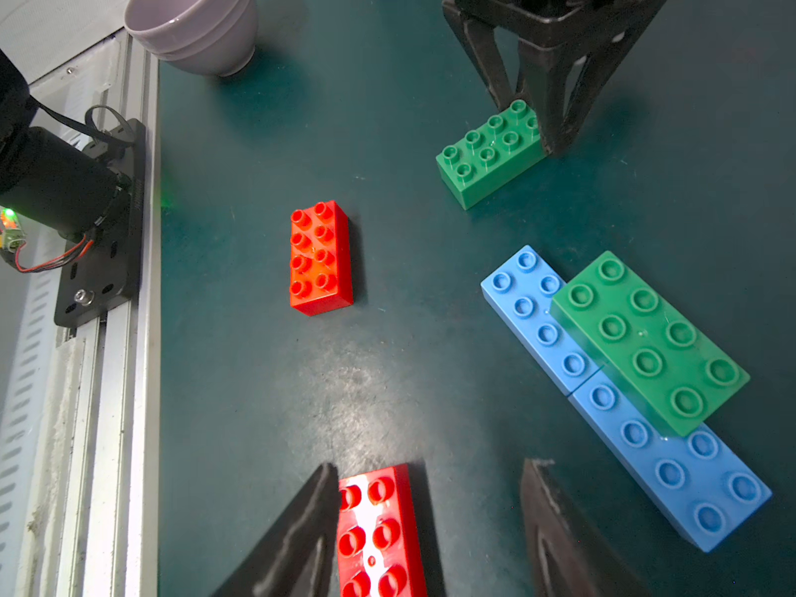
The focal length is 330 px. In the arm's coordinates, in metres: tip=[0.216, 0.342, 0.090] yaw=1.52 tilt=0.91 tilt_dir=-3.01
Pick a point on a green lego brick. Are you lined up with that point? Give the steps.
Green lego brick: at (677, 376)
Spot straight below the gripper: (455, 475)
Offset right in the image ≈ 0.090 m
Offset up in the image ≈ 0.034 m
Image right, in the arm's axes = (cos(yaw), sin(yaw)) = (cos(1.52), sin(1.52)) = (0.051, 0.999)
Image up, in the arm's axes = (-sin(yaw), cos(yaw)) = (-0.999, 0.051)
Move = offset right * image right + offset up * image up = 0.090 * (0.051, 0.999) + 0.034 * (-0.999, 0.051) = (-0.029, 0.092) m
Target = tip + move = (0.216, 0.342) + (-0.029, 0.092) = (0.187, 0.434) m
Length of the move = sqrt((-0.029)^2 + 0.092^2) = 0.096 m
Lined up (within 0.02 m)? 0.096 >= 0.02, so no
